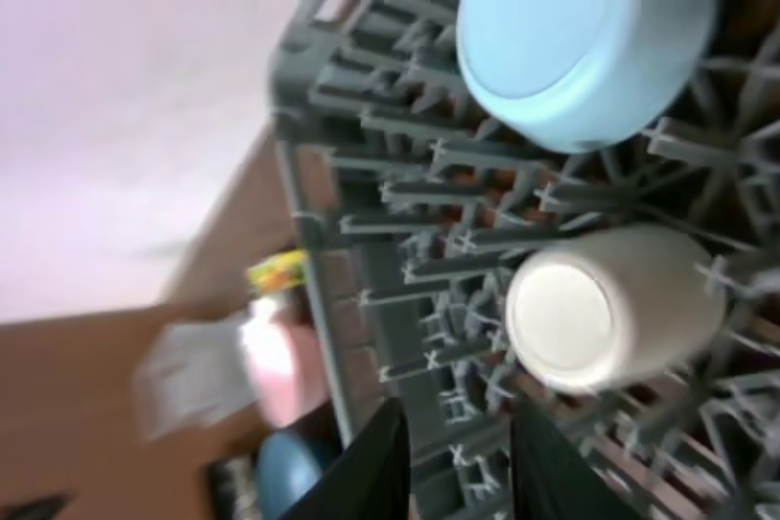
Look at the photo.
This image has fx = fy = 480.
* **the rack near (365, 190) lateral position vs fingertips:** Left 7.6 centimeters
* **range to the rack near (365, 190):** 41.4 centimeters
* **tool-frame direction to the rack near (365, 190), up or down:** Down
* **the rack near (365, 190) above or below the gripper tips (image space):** Above
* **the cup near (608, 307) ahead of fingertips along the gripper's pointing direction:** 8.0 centimeters
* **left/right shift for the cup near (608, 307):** Right 5.8 centimeters
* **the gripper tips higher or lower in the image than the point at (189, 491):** Higher
